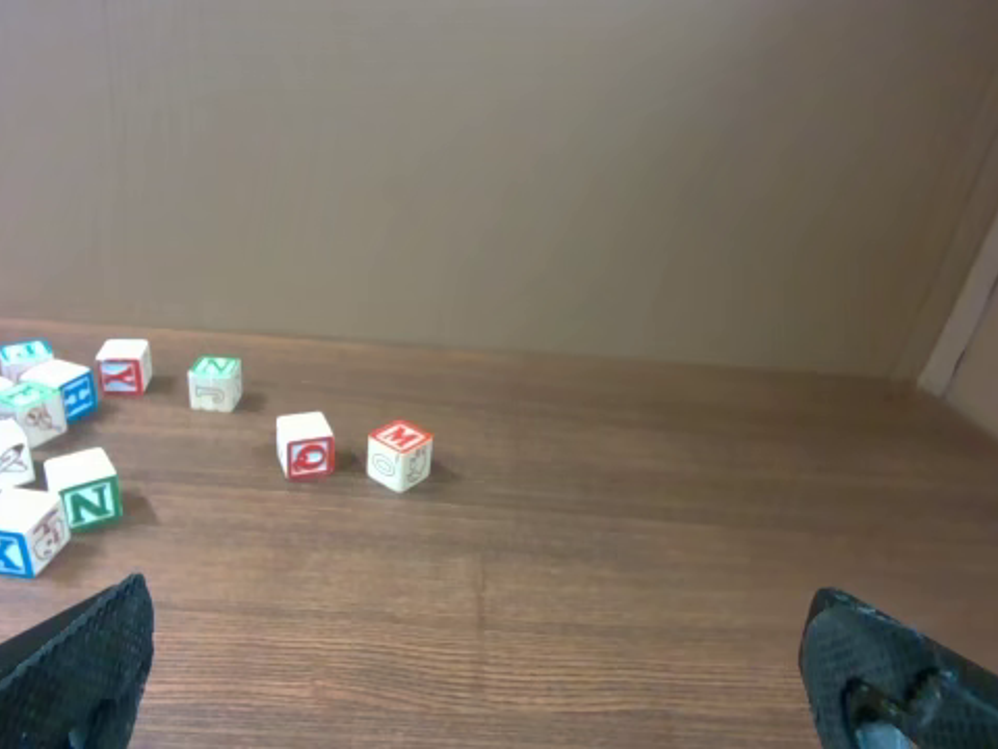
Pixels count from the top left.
The pale cube at (19, 533) lies to the gripper's left.
